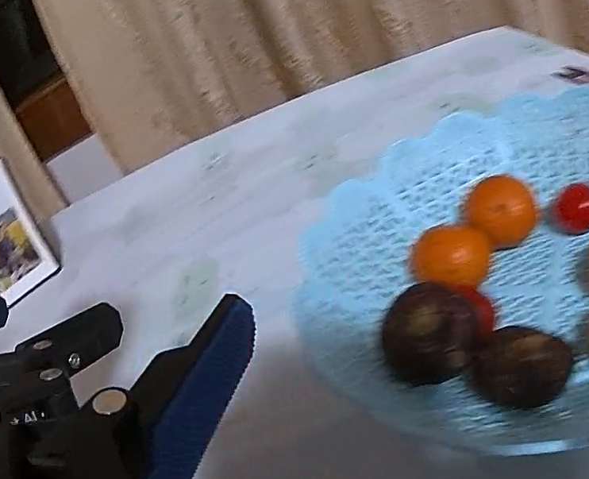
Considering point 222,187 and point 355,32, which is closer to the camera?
point 222,187

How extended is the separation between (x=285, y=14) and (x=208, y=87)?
15.4 centimetres

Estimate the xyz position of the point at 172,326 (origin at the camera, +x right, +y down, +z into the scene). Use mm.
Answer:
(-88, 62, 334)

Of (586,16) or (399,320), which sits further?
(586,16)

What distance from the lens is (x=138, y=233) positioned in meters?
0.489

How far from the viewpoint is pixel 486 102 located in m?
0.386

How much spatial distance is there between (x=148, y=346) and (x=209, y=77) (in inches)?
18.36

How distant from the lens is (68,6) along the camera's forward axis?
651 millimetres

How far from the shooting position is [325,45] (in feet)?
2.560

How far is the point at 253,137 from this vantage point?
0.537 metres

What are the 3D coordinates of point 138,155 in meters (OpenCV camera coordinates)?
(-0.271, -0.132, 0.797)

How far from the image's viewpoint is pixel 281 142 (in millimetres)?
505

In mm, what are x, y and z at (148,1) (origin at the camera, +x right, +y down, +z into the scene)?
(-238, -339, 652)

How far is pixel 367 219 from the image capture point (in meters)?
0.254

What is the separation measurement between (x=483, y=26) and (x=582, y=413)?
798 millimetres

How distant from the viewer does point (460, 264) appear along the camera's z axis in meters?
0.210

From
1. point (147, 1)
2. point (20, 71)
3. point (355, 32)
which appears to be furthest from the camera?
point (20, 71)

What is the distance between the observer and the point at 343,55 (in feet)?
2.597

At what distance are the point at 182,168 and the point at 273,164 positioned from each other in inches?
5.54

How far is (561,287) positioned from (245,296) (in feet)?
0.641

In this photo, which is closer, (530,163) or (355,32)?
(530,163)

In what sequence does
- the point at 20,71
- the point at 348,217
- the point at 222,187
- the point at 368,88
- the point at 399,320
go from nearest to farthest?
1. the point at 399,320
2. the point at 348,217
3. the point at 222,187
4. the point at 368,88
5. the point at 20,71

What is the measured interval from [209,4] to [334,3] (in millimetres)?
209
